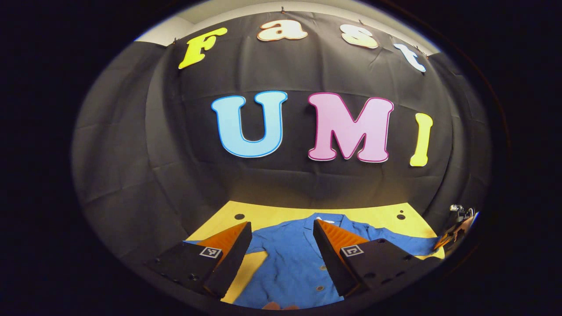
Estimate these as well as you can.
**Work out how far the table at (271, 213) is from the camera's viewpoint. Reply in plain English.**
Estimated at 698 mm.

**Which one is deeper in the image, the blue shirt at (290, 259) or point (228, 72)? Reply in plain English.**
That would be point (228, 72).

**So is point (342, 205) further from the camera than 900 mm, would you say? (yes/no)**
No.

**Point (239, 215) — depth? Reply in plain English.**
Approximately 672 mm.

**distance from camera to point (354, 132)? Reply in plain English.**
I'd say 501 mm.

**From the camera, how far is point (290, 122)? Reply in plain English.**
Somewhere near 545 mm.

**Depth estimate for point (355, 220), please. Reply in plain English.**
Close to 574 mm.

